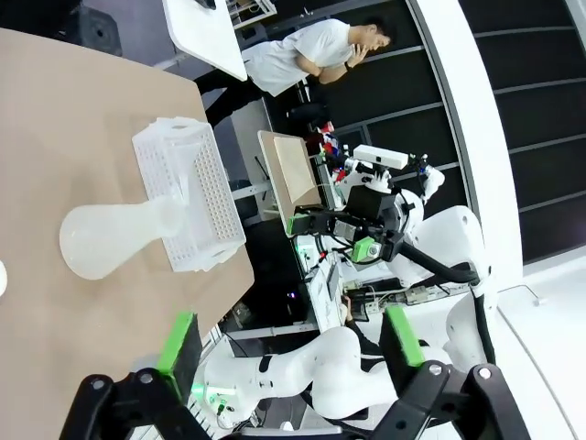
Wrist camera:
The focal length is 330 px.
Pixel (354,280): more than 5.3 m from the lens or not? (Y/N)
N
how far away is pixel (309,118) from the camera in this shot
Looks like 3.92 m.
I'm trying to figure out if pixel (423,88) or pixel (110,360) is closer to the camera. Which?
The closer one is pixel (110,360).
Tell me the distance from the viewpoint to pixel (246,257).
About 0.91 m from the camera.
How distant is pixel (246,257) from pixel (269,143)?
roughly 1.05 m
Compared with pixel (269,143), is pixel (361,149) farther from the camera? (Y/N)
N
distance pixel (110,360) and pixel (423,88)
That's roughly 4.99 m.
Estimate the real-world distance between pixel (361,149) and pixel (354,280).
I get 2.61 m.
